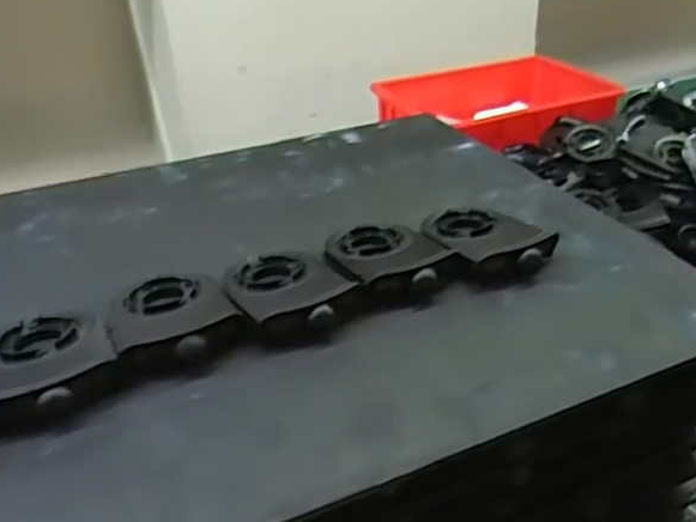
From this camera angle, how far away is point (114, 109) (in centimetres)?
168.3

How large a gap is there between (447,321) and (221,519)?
0.15 m

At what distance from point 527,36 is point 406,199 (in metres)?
1.06

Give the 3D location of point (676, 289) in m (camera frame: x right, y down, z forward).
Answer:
(0.178, 0.015, 0.367)

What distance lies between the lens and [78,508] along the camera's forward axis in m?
0.26

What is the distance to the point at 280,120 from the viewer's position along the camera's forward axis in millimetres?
1286

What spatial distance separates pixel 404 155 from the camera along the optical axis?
531 millimetres

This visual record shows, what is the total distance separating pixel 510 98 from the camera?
1027 millimetres

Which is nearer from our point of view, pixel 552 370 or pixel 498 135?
pixel 552 370

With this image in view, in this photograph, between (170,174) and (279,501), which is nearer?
(279,501)

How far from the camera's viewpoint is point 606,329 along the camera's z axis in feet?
1.10

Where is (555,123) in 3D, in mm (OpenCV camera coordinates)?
(256, -169, 843)

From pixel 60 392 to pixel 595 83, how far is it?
34.23 inches

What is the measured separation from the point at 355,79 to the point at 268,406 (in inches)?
43.48

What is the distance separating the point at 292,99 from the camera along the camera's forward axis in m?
1.29

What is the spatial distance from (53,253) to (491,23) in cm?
113.3

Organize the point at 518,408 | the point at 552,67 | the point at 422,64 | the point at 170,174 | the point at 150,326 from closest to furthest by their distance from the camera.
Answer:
1. the point at 518,408
2. the point at 150,326
3. the point at 170,174
4. the point at 552,67
5. the point at 422,64

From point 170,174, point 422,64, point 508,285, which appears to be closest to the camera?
point 508,285

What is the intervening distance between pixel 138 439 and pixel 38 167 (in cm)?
148.2

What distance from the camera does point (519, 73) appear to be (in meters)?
1.01

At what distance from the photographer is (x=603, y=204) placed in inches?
24.46

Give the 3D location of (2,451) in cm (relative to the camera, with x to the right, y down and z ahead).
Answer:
(-14.0, 7.8, 29.3)

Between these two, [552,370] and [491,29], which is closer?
[552,370]
